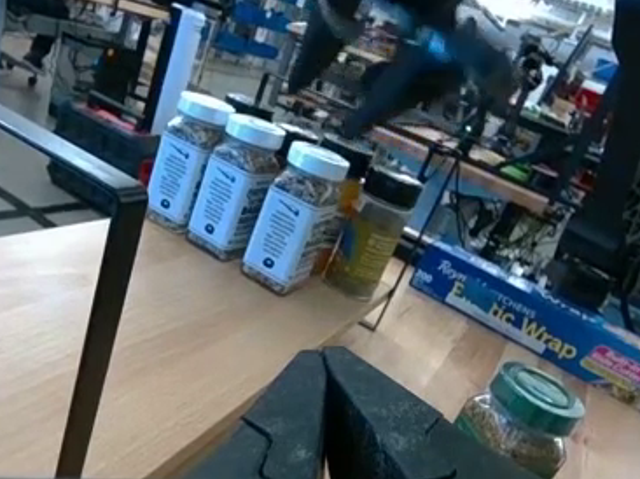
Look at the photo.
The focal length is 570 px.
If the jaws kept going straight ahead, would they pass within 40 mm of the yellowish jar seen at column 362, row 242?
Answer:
No.
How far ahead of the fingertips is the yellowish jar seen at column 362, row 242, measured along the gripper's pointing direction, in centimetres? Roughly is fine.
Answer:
34 cm along the approach axis.
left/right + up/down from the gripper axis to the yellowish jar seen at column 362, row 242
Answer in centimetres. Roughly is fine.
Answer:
Shift 7 cm to the right and 8 cm down.
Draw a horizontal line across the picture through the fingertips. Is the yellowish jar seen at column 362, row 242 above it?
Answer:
Yes.
